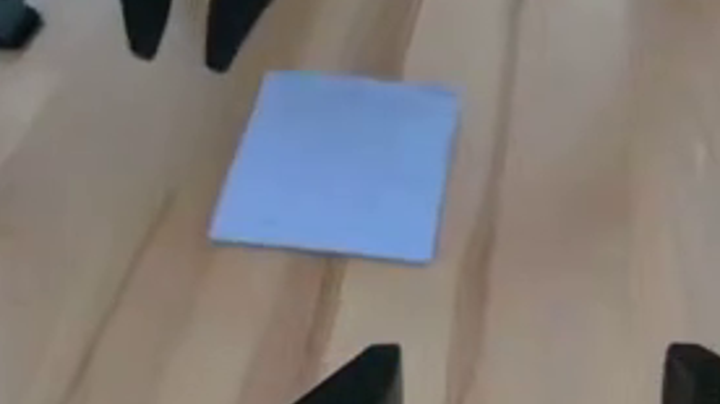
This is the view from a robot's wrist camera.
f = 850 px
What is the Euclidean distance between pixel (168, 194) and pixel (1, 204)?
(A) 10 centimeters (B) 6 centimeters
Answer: B
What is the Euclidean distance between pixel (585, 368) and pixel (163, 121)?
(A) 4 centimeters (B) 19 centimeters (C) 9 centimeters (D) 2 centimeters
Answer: B
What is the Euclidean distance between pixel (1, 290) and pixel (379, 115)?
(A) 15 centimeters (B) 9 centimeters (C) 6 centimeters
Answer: A
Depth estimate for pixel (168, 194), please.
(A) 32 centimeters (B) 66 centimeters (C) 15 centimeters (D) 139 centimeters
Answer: A
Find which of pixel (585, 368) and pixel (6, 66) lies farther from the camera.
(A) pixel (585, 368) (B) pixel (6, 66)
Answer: B
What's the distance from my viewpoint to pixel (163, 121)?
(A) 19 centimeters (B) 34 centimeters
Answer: B
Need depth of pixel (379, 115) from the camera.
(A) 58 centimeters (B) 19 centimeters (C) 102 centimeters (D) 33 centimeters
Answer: D
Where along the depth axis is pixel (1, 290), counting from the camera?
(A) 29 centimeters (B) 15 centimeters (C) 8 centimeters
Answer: A
